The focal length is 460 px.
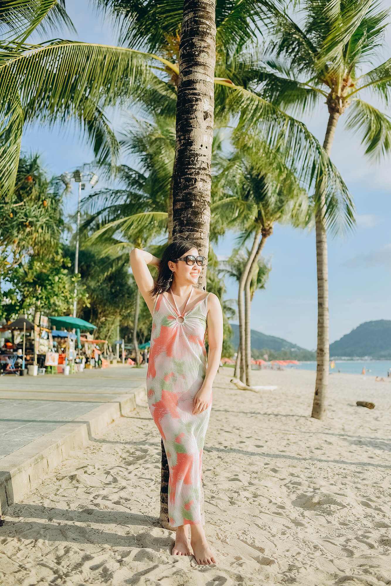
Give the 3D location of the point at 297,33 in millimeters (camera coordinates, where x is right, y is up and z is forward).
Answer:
(1984, 5063, 8961)

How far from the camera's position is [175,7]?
7.03 m

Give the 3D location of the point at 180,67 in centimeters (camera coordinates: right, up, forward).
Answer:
(-12, 175, 357)

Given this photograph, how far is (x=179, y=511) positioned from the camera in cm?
261

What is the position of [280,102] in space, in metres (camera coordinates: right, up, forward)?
(1.76, 3.95, 9.52)

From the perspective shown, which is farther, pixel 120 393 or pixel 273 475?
pixel 120 393

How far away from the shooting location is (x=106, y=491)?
3.86 meters

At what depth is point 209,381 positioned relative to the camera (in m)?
2.70

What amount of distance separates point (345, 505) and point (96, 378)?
38.7ft

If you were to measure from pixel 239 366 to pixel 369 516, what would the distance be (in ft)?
63.9

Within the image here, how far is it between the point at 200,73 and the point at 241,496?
135 inches

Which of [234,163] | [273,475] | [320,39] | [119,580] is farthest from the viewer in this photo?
[234,163]

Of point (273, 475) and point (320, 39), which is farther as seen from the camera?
point (320, 39)

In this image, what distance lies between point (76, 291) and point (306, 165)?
14.1m

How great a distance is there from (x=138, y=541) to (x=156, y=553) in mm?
253

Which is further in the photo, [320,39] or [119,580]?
[320,39]

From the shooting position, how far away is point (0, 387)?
1023 cm

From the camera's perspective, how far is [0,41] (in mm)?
5660

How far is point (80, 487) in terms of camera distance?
13.0 feet

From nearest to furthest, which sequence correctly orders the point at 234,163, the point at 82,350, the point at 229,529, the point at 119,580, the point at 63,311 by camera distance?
the point at 119,580
the point at 229,529
the point at 234,163
the point at 63,311
the point at 82,350

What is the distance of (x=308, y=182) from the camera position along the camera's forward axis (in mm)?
7523

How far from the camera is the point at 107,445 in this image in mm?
5824

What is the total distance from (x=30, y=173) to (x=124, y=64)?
28.5 feet
